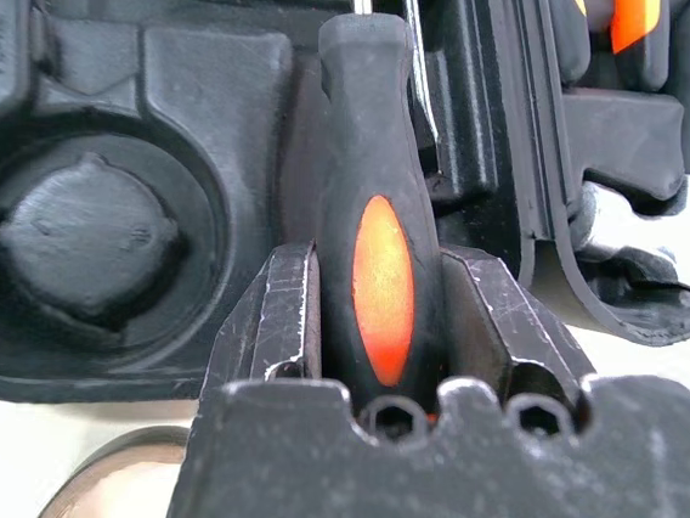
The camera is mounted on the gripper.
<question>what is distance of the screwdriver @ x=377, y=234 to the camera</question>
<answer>approximately 81 millimeters</answer>
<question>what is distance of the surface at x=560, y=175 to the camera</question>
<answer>approximately 124 millimeters</answer>
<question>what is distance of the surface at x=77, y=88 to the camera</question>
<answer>approximately 97 millimeters</answer>
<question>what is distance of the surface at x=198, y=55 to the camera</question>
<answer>approximately 101 millimeters</answer>
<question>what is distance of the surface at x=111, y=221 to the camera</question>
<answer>approximately 95 millimeters</answer>
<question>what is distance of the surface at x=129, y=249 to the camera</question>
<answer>approximately 95 millimeters</answer>
